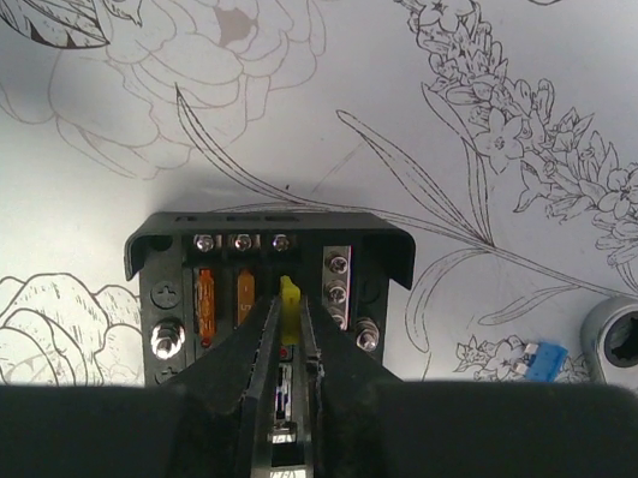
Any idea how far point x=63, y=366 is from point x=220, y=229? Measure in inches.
3.5 inches

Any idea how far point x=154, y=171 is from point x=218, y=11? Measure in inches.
2.2 inches

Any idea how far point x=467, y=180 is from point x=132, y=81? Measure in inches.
5.0 inches

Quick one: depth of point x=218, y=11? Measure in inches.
6.1 inches

